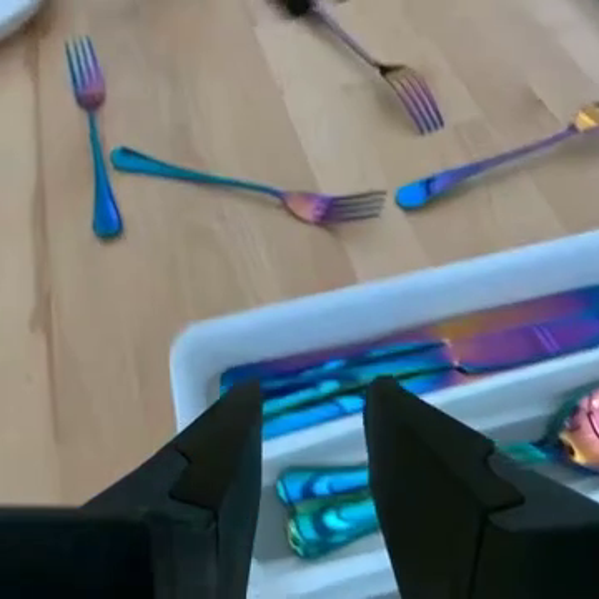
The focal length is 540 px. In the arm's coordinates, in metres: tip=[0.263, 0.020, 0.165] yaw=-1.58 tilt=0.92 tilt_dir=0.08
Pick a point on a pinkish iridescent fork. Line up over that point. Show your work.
Pinkish iridescent fork: at (87, 77)
Where the gripper would land: (324, 529)
Error right in the picture ≈ -0.178 m
Error up in the picture ≈ 0.351 m
Picture right, in the arm's axes = (cos(yaw), sin(yaw)) = (cos(-1.58), sin(-1.58)) = (-0.009, -1.000)
Picture up, in the arm's axes = (-sin(yaw), cos(yaw)) = (1.000, -0.009)
Move = error right × picture right + error up × picture up = -0.178 × (-0.009, -1.000) + 0.351 × (1.000, -0.009) = (0.353, 0.175) m
Goal = tip + move = (0.263, 0.020) + (0.353, 0.175) = (0.616, 0.195) m
Length of the move = √(0.353² + 0.175²) = 0.394 m
Lined up to begin with (within 0.02 m)? 0.394 ≥ 0.02, so no
